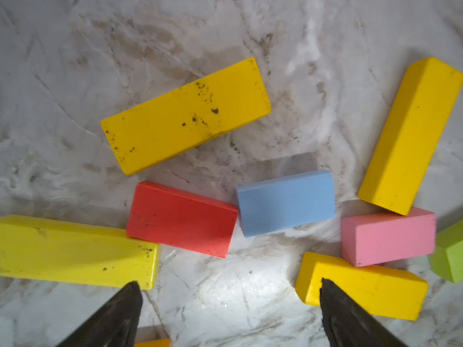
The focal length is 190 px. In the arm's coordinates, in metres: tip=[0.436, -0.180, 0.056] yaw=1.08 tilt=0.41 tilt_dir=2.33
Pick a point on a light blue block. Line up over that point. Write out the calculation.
Light blue block: at (284, 203)
Going straight down, the gripper lands at: (224, 262)
Offset right in the image: about 0.038 m
Offset up in the image: about 0.035 m
Image right, in the arm's axes = (cos(yaw), sin(yaw)) = (cos(1.08), sin(1.08)) = (0.471, 0.882)
Image up, in the arm's axes = (-sin(yaw), cos(yaw)) = (-0.882, 0.471)
Move = offset right * image right + offset up * image up = 0.038 * (0.471, 0.882) + 0.035 * (-0.882, 0.471) = (-0.013, 0.050) m
Target = tip + move = (0.436, -0.180) + (-0.013, 0.050) = (0.423, -0.130) m
Distance to move = sqrt((-0.013)^2 + 0.050^2) = 0.052 m
Lined up before moving (within 0.02 m)? 0.052 >= 0.02, so no
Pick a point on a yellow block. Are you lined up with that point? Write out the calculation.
Yellow block: at (433, 82)
Going straight down, the gripper lands at: (224, 262)
Offset right in the image: about 0.134 m
Offset up in the image: about 0.106 m
Image right, in the arm's axes = (cos(yaw), sin(yaw)) = (cos(1.08), sin(1.08)) = (0.471, 0.882)
Image up, in the arm's axes = (-sin(yaw), cos(yaw)) = (-0.882, 0.471)
Move = offset right * image right + offset up * image up = 0.134 * (0.471, 0.882) + 0.106 * (-0.882, 0.471) = (-0.030, 0.168) m
Target = tip + move = (0.436, -0.180) + (-0.030, 0.168) = (0.406, -0.012) m
Distance to move = sqrt((-0.030)^2 + 0.168^2) = 0.171 m
Lined up (within 0.02 m)? 0.171 >= 0.02, so no
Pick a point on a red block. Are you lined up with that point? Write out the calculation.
Red block: at (174, 217)
Going straight down, the gripper lands at: (224, 262)
Offset right in the image: about -0.029 m
Offset up in the image: about 0.029 m
Image right, in the arm's axes = (cos(yaw), sin(yaw)) = (cos(1.08), sin(1.08)) = (0.471, 0.882)
Image up, in the arm's axes = (-sin(yaw), cos(yaw)) = (-0.882, 0.471)
Move = offset right * image right + offset up * image up = -0.029 * (0.471, 0.882) + 0.029 * (-0.882, 0.471) = (-0.039, -0.012) m
Target = tip + move = (0.436, -0.180) + (-0.039, -0.012) = (0.397, -0.192) m
Distance to move = sqrt((-0.039)^2 + (-0.012)^2) = 0.041 m
Lined up (within 0.02 m)? 0.041 >= 0.02, so no
